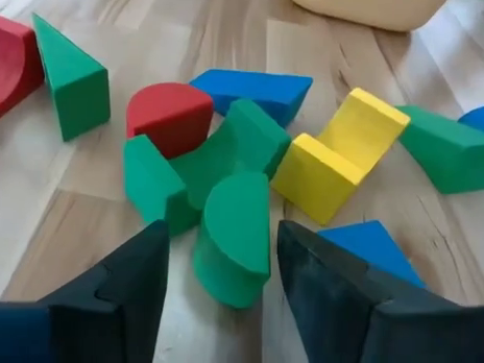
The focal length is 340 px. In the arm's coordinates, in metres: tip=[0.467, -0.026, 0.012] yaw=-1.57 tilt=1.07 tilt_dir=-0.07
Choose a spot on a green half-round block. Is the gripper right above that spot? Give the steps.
Green half-round block: at (233, 238)
Spot straight below the gripper: (227, 237)
Error right in the image ~ 0.000 m
Error up in the image ~ -0.005 m
Image right, in the arm's axes = (cos(yaw), sin(yaw)) = (cos(-1.57), sin(-1.57)) = (0.001, -1.000)
Image up, in the arm's axes = (-sin(yaw), cos(yaw)) = (1.000, 0.001)
Move = error right * image right + error up * image up = 0.000 * (0.001, -1.000) + (-0.005) * (1.000, 0.001) = (-0.005, 0.000) m
Goal = tip + move = (0.467, -0.026) + (-0.005, 0.000) = (0.462, -0.026) m
Distance to move = sqrt((-0.005)**2 + 0.000**2) = 0.005 m
Lined up (within 0.02 m)? 0.005 < 0.02, so yes
